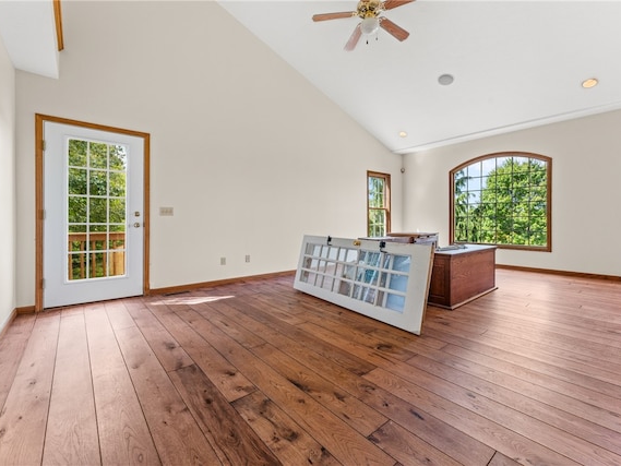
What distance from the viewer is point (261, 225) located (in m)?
4.81

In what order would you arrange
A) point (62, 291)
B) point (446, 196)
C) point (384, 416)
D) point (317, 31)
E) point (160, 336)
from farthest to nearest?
point (446, 196) → point (317, 31) → point (62, 291) → point (160, 336) → point (384, 416)

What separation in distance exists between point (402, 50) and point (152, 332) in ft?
14.7

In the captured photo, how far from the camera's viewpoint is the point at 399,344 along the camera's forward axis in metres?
2.27

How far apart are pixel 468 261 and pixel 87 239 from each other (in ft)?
14.0

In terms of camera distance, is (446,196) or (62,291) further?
(446,196)

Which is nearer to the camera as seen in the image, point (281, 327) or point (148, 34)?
point (281, 327)

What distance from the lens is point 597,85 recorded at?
3893 mm

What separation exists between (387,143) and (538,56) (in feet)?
10.3

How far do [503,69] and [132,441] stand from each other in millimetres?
5260

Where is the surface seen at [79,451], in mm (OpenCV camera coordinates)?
(-943, 893, 1290)

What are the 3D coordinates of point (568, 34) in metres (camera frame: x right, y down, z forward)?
(2.89, -2.23, 3.32)

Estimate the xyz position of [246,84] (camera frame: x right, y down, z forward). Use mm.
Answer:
(-957, -2228, 4640)

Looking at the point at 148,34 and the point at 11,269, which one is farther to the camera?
the point at 148,34

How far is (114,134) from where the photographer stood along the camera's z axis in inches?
142

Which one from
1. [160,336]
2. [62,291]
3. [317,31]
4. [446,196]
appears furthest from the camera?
[446,196]

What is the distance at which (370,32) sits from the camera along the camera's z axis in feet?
9.92

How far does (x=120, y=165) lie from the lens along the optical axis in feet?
12.1

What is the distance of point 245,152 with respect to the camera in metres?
4.63

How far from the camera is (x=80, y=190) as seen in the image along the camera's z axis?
135 inches

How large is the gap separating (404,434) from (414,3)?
4.14 m

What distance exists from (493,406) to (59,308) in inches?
156

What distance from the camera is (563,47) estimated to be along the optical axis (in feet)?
11.4
